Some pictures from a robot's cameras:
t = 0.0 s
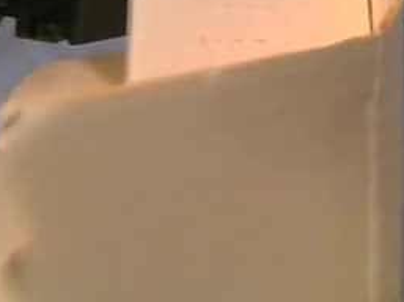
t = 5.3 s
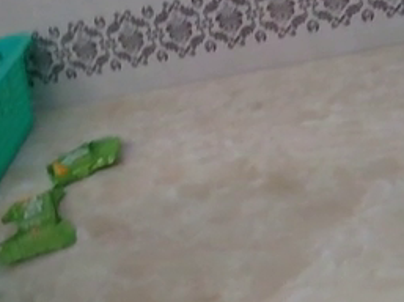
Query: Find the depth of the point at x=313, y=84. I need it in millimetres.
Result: 653
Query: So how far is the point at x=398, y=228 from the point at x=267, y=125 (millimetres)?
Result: 200
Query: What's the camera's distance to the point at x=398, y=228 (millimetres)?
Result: 446
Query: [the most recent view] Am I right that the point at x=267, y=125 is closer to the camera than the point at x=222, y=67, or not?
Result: Yes
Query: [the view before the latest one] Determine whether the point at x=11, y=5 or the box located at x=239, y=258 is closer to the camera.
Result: box located at x=239, y=258
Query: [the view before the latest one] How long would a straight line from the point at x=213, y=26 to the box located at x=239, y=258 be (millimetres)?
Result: 30
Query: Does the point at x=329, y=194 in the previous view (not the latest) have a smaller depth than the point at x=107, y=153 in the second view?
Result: Yes
